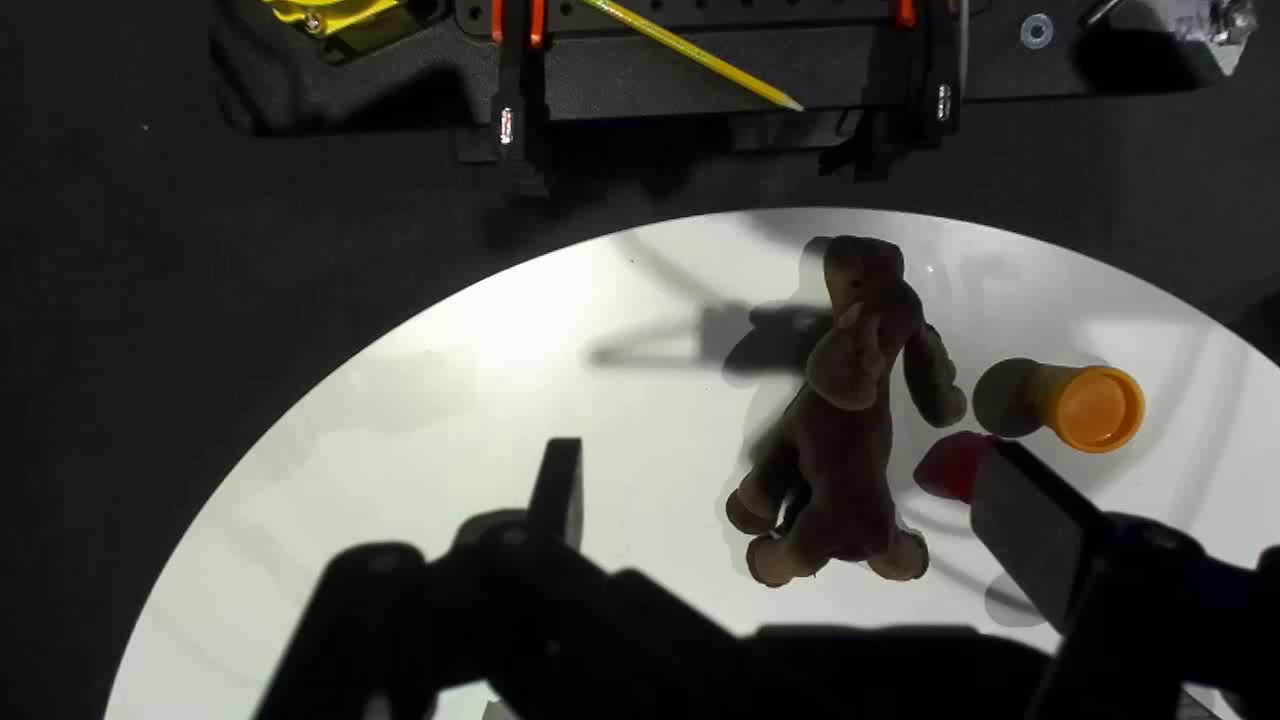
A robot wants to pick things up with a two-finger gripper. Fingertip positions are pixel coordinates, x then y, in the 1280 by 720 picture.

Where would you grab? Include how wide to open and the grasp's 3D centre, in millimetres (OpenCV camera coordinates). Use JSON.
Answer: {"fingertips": [[1056, 457], [1101, 347]], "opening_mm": 71, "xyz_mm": [263, 24, 443]}

